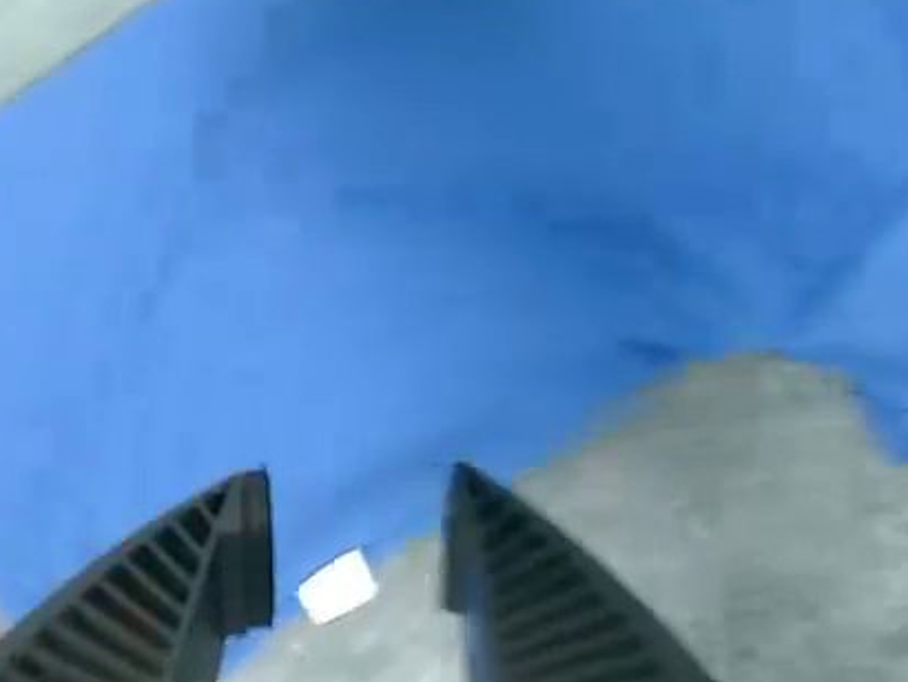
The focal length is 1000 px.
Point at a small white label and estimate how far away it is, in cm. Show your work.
Location: (335, 583)
Edge pixels: (300, 606), (371, 570)
Size in pixels = sqrt((371 - 300)^2 + (606 - 570)^2) = 80 px
Actual size ≈ 2.1 cm
Distance from the camera = focal length * actual size / size in pixels = 1000 * 2.1 / 80 = 26.2 cm
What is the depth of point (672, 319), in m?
0.24
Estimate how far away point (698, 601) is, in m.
0.24
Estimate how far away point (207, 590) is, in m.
0.11
